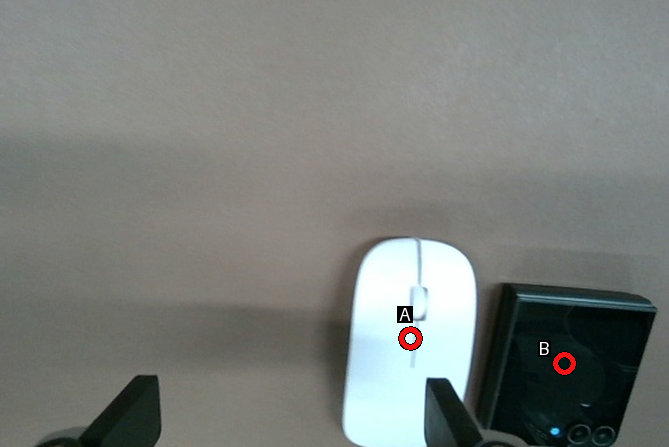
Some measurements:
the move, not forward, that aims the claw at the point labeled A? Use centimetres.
right by 5.1 centimeters; up by 1.0 centimeters

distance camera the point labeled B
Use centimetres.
roughly 22.4 centimeters

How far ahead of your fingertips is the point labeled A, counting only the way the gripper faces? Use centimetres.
roughly 4.2 centimeters

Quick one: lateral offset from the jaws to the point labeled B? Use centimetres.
right by 13.2 centimeters

